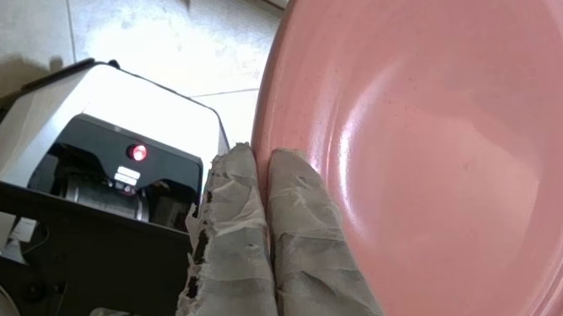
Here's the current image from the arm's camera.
Is it pixel (x=554, y=274) or pixel (x=22, y=18) that's farther from the camera?
=> pixel (x=22, y=18)
Tell me how far into the scene pixel (x=460, y=219) sits, measured from the camera.
=> approximately 205 mm
At what distance from the camera does pixel (x=157, y=13) appear?
=> approximately 1151 mm
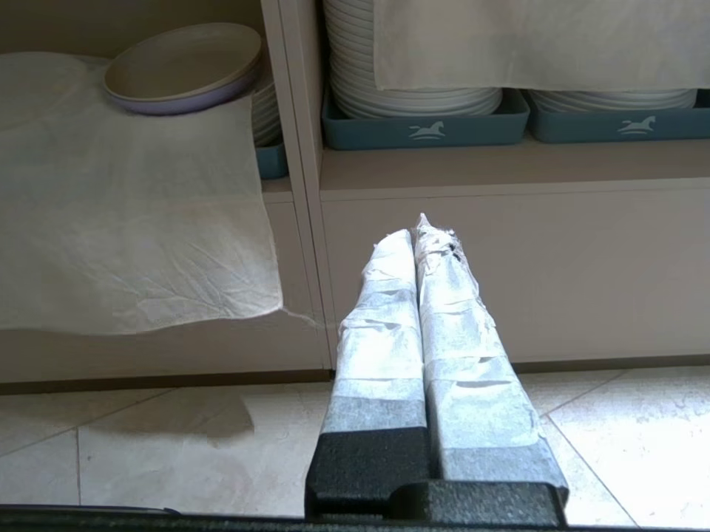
Is it pixel (x=580, y=398) or pixel (x=186, y=188) that's farther from the camera?
=> pixel (x=580, y=398)
Tell me how far into the scene pixel (x=118, y=265) sits, measured from the camera.
=> approximately 586 mm
At what distance from the camera does pixel (x=669, y=223) appear?
=> approximately 571 mm
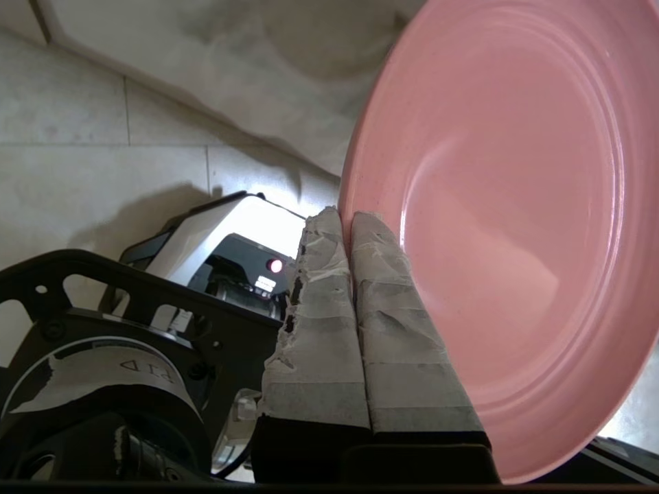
Is it pixel (x=189, y=274) or pixel (x=596, y=25) that's farther from the camera?
=> pixel (x=189, y=274)
Tell me how far into the scene pixel (x=500, y=42) sits, measured from the camera.
=> approximately 176 mm
At what distance from the camera does pixel (x=209, y=351) appear?
=> approximately 274 mm
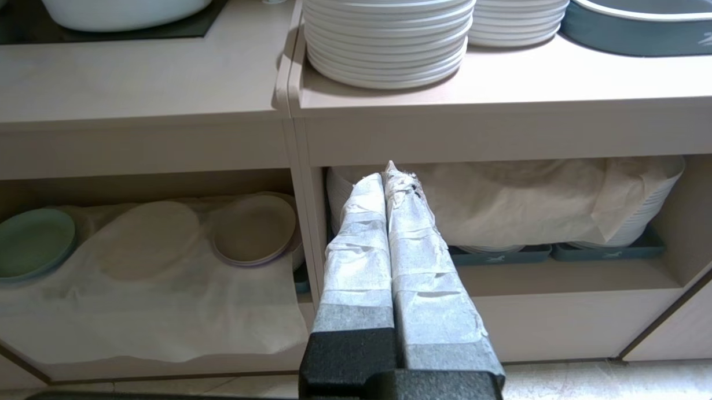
Is it pixel (x=28, y=181) or pixel (x=421, y=115) that's farther from the camera?
=> pixel (x=28, y=181)
Tell me how far into the scene pixel (x=315, y=21) sits, measured from the camera.
=> approximately 478 mm
At what distance from the camera does pixel (x=532, y=89) appear?
=> approximately 506 mm
